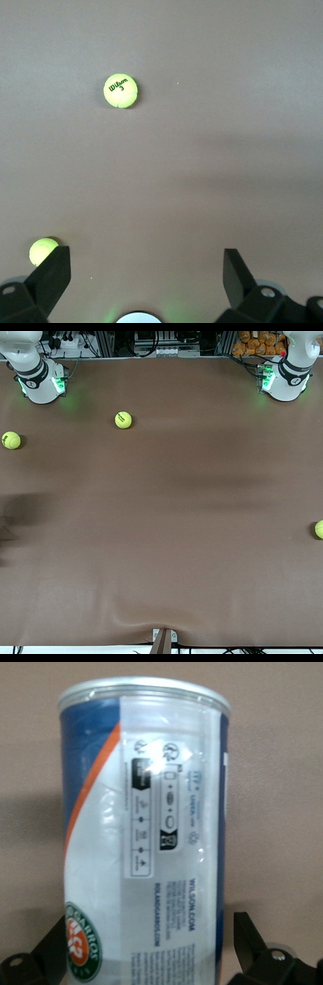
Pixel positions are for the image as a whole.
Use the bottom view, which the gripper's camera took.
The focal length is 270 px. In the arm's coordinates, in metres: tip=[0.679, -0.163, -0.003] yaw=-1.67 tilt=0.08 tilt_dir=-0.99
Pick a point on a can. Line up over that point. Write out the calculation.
Can: pixel (144, 835)
Where the gripper would land: (156, 917)
Gap right in the image: about -0.003 m
Gap up in the image: about 0.060 m
Image right, in the arm's axes = (cos(yaw), sin(yaw)) = (cos(-1.67), sin(-1.67)) = (-0.099, -0.995)
Image up, in the arm's axes = (-sin(yaw), cos(yaw)) = (0.995, -0.099)
Move = gap right * image right + gap up * image up = -0.003 * (-0.099, -0.995) + 0.060 * (0.995, -0.099) = (0.060, -0.003) m
New position = tip + move = (0.679, -0.163) + (0.060, -0.003) = (0.739, -0.166) m
Length of the move = sqrt(0.060^2 + (-0.003)^2) = 0.060 m
Lined up to begin with (within 0.02 m)? 0.060 >= 0.02, so no
